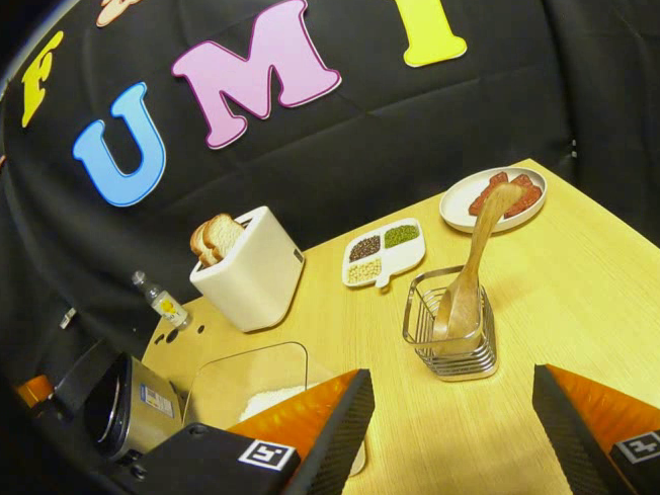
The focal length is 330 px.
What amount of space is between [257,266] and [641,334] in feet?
1.87

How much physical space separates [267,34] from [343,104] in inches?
11.18

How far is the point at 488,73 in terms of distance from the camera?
0.64m

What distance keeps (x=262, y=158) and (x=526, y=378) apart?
721 mm

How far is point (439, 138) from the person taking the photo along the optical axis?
28.71 inches

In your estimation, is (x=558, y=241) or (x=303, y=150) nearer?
(x=558, y=241)

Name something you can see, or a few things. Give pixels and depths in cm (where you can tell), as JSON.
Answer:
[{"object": "wooden spoon", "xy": [470, 266], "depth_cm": 27.6}, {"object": "chopstick holder", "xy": [451, 335], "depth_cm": 27.9}, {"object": "rice container", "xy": [254, 386]}]

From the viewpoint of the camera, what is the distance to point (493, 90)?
0.66 m

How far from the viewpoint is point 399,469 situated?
25.6 centimetres

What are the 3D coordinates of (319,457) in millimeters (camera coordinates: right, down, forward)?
(-11, 71, 81)

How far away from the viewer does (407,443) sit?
10.89 inches

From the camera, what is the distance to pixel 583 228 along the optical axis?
359 mm

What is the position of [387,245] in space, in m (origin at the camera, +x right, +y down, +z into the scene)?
(0.104, -0.004, 0.588)

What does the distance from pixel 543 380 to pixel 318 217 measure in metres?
0.75

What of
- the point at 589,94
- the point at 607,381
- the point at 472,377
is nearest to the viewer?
the point at 607,381

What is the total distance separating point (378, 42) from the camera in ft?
2.02

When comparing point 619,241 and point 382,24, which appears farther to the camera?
point 382,24

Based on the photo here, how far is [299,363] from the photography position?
468 mm
